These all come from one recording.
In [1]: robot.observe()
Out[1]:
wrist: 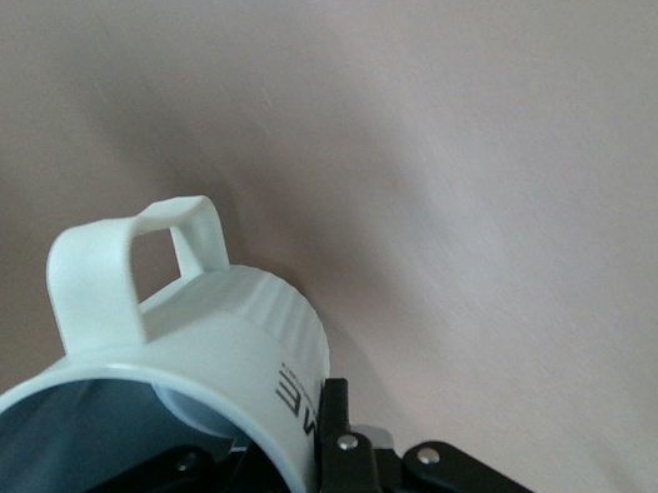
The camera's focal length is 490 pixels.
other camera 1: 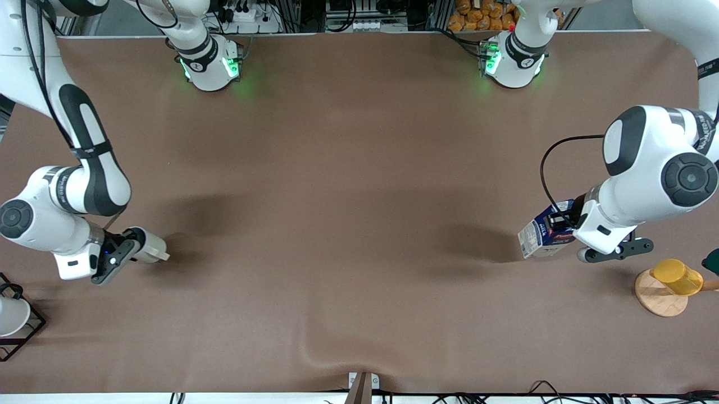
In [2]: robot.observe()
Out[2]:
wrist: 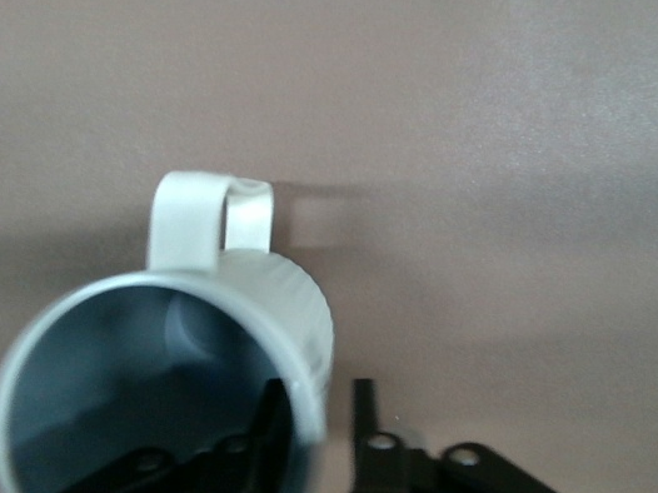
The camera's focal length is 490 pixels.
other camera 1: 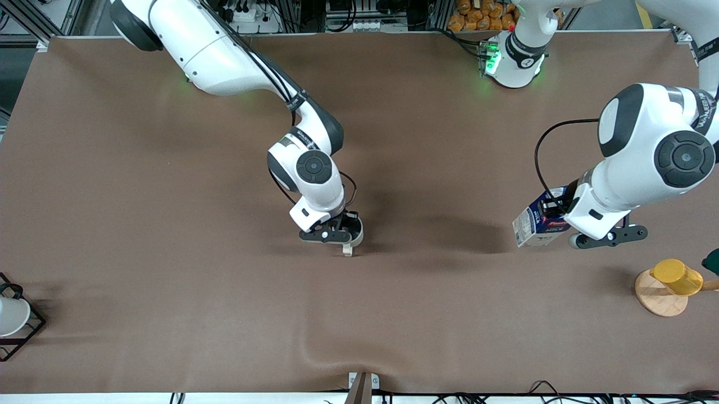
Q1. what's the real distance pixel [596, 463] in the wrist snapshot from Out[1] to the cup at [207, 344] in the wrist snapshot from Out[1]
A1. My estimate is 0.196m.

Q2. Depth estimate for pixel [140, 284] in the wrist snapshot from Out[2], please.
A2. Close to 0.135m.

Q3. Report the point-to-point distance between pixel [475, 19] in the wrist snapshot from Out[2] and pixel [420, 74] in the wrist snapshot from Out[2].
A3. About 0.031m apart.

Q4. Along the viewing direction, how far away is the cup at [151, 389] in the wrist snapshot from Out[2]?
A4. It's roughly 0.177m from the lens.

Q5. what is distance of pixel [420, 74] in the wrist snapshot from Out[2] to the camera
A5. The depth is 0.191m.

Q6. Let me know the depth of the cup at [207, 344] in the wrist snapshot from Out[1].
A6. 0.120m or so.

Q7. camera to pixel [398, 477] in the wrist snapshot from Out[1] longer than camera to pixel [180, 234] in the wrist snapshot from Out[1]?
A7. No.

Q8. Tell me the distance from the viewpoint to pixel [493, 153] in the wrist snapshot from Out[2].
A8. 0.192m.

